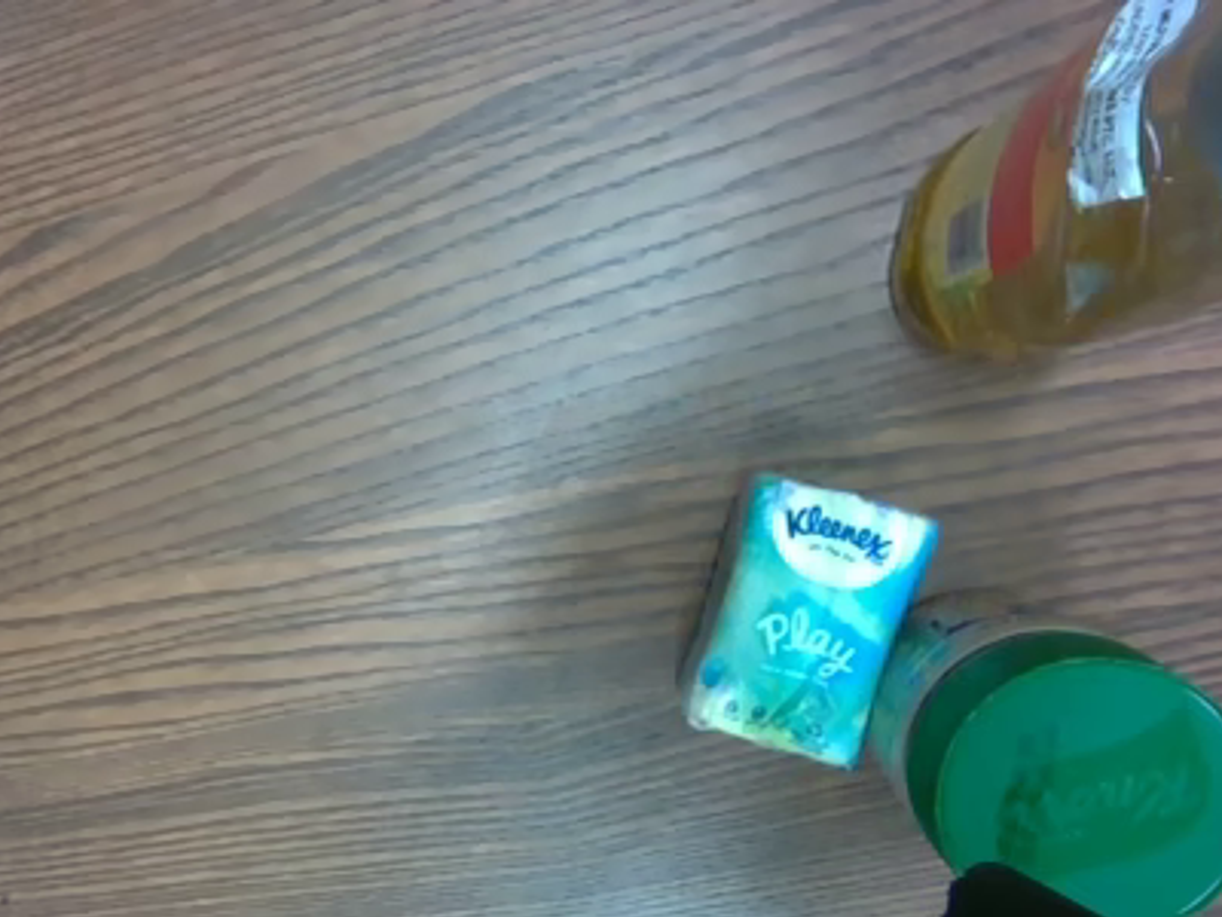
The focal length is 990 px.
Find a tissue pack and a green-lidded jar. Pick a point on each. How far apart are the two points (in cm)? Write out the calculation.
Tissue pack: pixel (814, 622), depth ≈ 26.8 cm
Green-lidded jar: pixel (1076, 777), depth ≈ 21.4 cm
Offset in the image plane ≈ 4.9 cm
Depth offset = 26.8 - 21.4 = 5.4 cm
Total distance = sqrt(offset in the image plane^2 + depth offset^2) = sqrt(4.9^2 + 5.4^2) = 7.3 cm
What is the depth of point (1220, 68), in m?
0.139
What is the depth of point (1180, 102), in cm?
14.8
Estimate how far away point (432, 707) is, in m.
0.322
